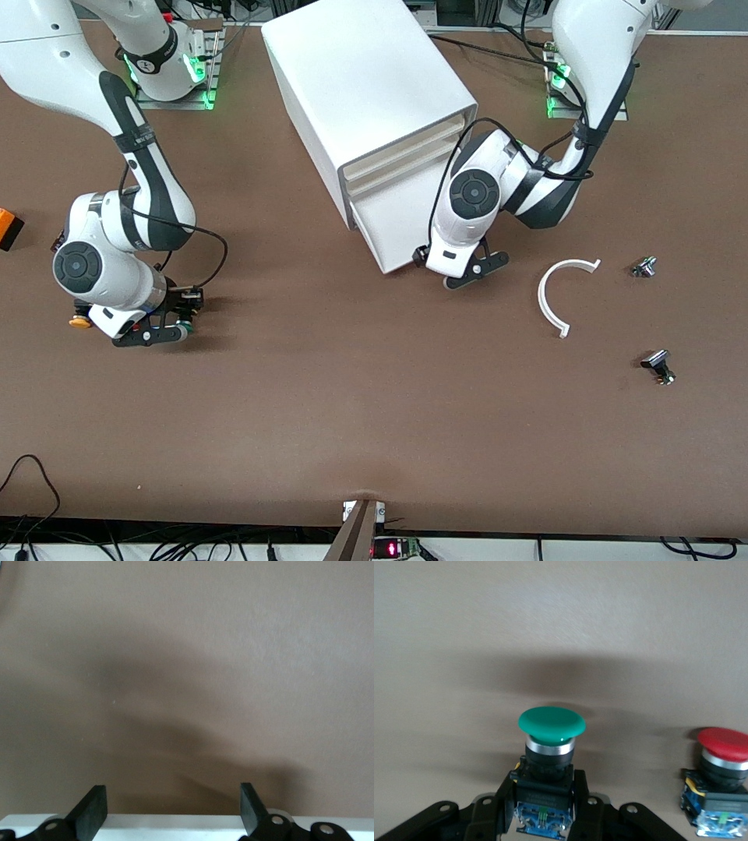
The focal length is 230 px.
- What's the distance between the red-capped button near (722,762) and the surface at (616,616)? Round it. Write numbers in words.
- five inches
- What's the distance between the surface at (605,681) and the surface at (516,810)? Round it. Write numbers in words.
- four inches
- What's the distance between the surface at (379,678) and the surface at (600,613)? Round it. Write numbers in words.
- seven inches
- What's the distance between the surface at (556,733) and the surface at (527,595)? Round it. Write numbers in words.
- four inches
- Seen from the camera, which is farther off, the surface at (379,678) or the red-capped button near (722,762)?
- the surface at (379,678)
- Please tell me the depth of the surface at (527,595) as seen from the camera. Round it. Write numbers in words.
- six inches
- Which of these is closer to the viewer: the surface at (616,616) or the surface at (556,733)?
- the surface at (556,733)
